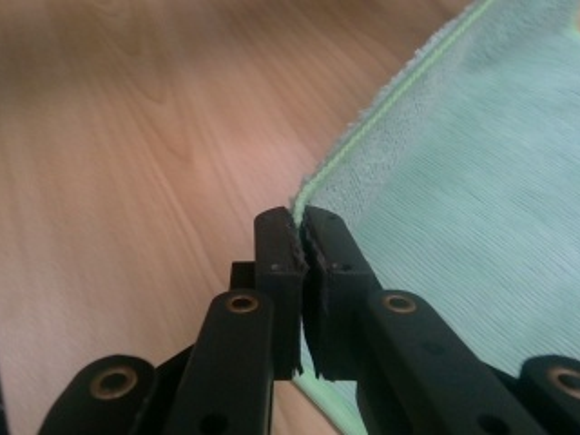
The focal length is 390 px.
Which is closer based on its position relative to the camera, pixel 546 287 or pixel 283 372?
pixel 283 372

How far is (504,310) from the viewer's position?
164 millimetres

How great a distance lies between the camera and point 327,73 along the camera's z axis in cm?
21.7

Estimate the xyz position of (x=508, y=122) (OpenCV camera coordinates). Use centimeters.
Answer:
(11.0, -4.8, 20.7)

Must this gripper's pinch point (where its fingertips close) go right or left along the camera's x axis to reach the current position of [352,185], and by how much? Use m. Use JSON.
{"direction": "right", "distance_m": 0.025}

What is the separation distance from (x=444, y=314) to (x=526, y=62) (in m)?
0.154

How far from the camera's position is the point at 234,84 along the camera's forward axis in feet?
0.690

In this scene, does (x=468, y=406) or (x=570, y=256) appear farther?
(x=570, y=256)

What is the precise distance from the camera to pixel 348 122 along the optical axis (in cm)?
20.3

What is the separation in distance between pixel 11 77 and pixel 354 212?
0.199 metres

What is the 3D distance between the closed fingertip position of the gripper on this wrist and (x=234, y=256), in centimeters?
6.0

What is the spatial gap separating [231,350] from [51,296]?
13.0cm

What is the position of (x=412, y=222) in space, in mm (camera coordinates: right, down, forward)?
(54, 2, 179)

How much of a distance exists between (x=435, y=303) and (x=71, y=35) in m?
0.242

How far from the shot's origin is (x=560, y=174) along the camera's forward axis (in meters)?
0.194

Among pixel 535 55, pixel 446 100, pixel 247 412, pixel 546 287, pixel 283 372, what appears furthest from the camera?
pixel 535 55

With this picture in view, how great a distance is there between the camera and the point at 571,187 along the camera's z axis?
19.1 cm

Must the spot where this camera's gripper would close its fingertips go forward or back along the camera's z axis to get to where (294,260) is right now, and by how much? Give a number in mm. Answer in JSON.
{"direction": "back", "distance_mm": 29}

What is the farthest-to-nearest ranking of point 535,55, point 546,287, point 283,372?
point 535,55 → point 546,287 → point 283,372

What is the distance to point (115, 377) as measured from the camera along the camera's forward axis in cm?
5.5

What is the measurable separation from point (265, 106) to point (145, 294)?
11.2cm

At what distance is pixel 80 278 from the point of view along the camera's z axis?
158mm

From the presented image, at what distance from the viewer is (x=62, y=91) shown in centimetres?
20.2

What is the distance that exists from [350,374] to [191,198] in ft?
0.395

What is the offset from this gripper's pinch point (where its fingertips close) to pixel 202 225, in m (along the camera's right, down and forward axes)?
(-0.039, -0.005, 0.059)

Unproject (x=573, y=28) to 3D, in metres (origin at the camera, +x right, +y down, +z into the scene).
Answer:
(0.161, -0.108, 0.237)

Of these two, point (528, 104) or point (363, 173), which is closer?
point (363, 173)
